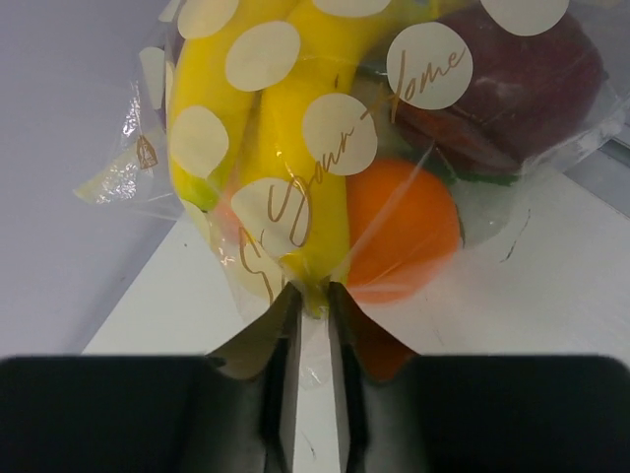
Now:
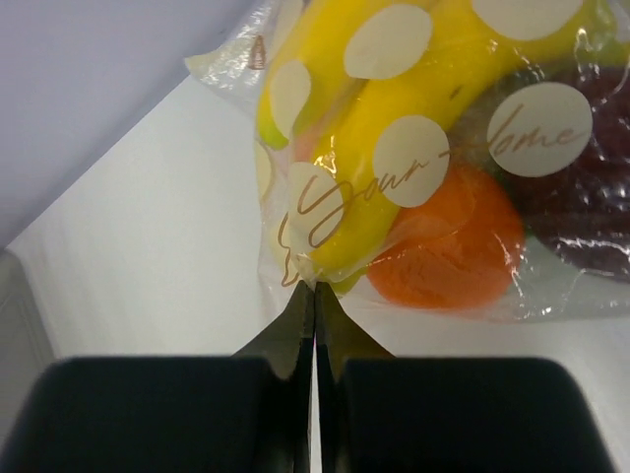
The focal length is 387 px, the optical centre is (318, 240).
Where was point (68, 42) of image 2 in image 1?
out of view
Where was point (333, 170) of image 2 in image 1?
moved
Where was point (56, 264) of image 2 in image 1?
out of view
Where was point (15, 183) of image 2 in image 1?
out of view
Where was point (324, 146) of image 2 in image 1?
moved
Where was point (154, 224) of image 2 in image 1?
out of view
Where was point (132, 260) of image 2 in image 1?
out of view
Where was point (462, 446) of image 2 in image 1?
on the gripper
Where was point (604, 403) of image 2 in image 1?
out of view
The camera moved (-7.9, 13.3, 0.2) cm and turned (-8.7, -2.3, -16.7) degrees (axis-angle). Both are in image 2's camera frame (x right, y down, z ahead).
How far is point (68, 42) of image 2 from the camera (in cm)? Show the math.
Match in image 1: out of view, so can't triangulate
Depth ≈ 33.3 cm
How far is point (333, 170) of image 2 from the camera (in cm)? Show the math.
Match in image 1: it moved, so can't triangulate
Depth ≈ 12.2 cm
